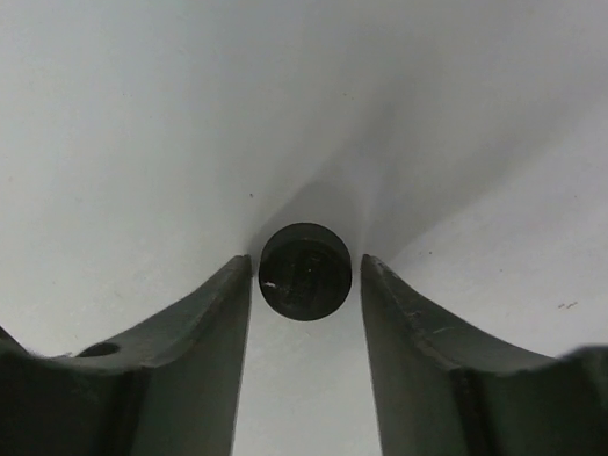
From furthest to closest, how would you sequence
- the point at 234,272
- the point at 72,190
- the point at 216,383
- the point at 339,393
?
1. the point at 339,393
2. the point at 72,190
3. the point at 234,272
4. the point at 216,383

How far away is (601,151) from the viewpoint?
0.140 meters

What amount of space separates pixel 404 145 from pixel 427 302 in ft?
0.188

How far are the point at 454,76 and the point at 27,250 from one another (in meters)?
0.150

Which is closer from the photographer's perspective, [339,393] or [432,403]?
[432,403]

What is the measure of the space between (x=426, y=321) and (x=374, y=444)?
0.354ft

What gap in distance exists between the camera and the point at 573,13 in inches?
5.05

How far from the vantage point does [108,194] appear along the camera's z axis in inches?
5.80

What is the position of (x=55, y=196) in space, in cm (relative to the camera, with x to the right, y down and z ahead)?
(-8.2, -1.0, 14.8)

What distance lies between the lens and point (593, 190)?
144 mm

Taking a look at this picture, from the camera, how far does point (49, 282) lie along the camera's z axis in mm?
158

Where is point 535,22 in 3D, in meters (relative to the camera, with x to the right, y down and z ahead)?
(0.068, -0.060, 0.129)

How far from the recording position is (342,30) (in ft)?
0.429

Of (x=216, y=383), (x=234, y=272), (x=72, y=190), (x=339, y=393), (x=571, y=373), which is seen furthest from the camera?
(x=339, y=393)

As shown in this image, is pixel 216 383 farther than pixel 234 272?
No

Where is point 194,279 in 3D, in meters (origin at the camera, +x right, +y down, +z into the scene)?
(-0.037, 0.017, 0.156)

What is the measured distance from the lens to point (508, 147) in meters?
0.140

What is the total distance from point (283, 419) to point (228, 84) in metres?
0.123

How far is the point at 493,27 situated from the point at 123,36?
0.109 metres

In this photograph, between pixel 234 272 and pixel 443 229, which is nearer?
pixel 234 272

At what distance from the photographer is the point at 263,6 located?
129 mm

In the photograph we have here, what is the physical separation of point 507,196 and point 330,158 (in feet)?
0.193

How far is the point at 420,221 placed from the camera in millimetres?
148
